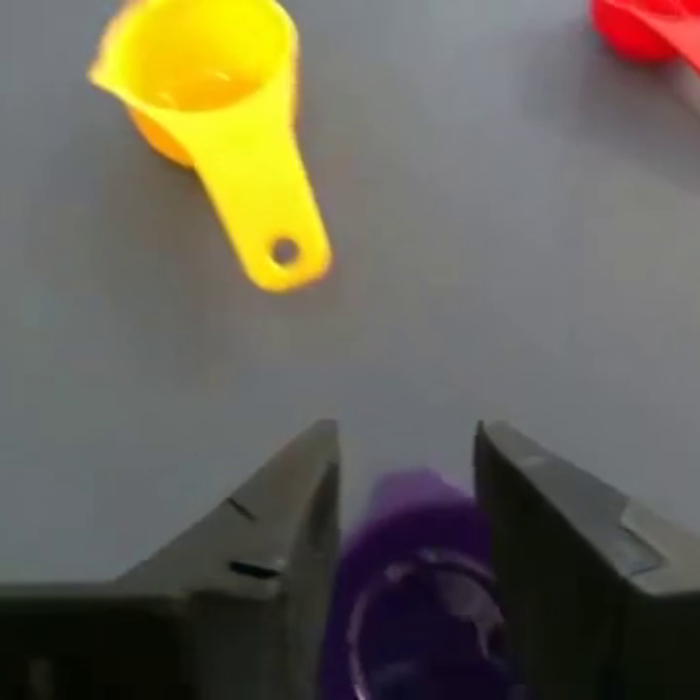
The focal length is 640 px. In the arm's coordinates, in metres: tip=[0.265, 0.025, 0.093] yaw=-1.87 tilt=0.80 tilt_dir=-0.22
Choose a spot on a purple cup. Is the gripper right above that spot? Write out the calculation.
Purple cup: at (413, 582)
Where the gripper would land: (422, 549)
Error right in the image: about -0.003 m
Error up in the image: about -0.011 m
Image right, in the arm's axes = (cos(yaw), sin(yaw)) = (cos(-1.87), sin(-1.87)) = (-0.295, -0.956)
Image up, in the arm's axes = (-sin(yaw), cos(yaw)) = (0.956, -0.295)
Move = error right * image right + error up * image up = -0.003 * (-0.295, -0.956) + (-0.011) * (0.956, -0.295) = (-0.010, 0.006) m
New position = tip + move = (0.265, 0.025) + (-0.010, 0.006) = (0.255, 0.031) m
Length of the move = sqrt((-0.010)^2 + 0.006^2) = 0.012 m
Lined up (within 0.02 m)? 0.012 < 0.02, so yes
